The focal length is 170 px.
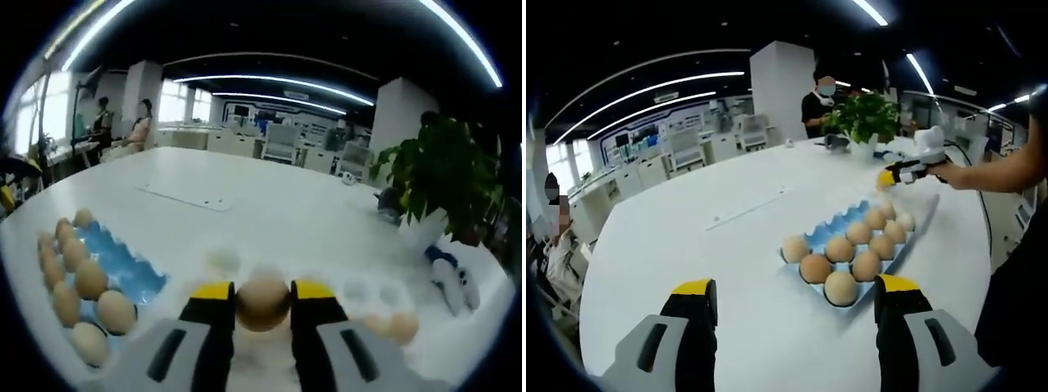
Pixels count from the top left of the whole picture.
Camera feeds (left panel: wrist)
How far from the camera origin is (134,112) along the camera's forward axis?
264.9cm

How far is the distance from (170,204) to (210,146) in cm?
236.6

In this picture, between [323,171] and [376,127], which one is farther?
[376,127]

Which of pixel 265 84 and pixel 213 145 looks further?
pixel 265 84

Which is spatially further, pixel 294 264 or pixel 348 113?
pixel 348 113

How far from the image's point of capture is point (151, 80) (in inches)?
104.82

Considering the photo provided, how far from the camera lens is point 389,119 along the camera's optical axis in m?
2.07

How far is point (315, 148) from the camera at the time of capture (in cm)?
230.7

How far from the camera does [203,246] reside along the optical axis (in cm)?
23.1

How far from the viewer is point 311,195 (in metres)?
0.50

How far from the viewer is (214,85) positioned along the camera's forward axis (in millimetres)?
4832

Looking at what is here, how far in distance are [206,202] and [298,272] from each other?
9.45 inches

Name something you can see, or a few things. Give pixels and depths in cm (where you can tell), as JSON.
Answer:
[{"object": "brown egg", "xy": [262, 305], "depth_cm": 8.9}, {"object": "green potted plant", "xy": [436, 175]}, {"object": "white tray", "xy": [359, 304], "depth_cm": 16.1}, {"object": "blue egg tray", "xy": [135, 273], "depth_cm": 13.4}]

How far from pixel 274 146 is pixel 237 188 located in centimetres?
195.4

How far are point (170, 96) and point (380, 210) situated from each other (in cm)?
587.7

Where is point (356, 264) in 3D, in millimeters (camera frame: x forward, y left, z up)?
(236, -151, -101)

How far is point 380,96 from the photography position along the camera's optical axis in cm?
233.9

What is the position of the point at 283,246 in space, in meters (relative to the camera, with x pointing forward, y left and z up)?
(0.261, -0.032, -0.069)
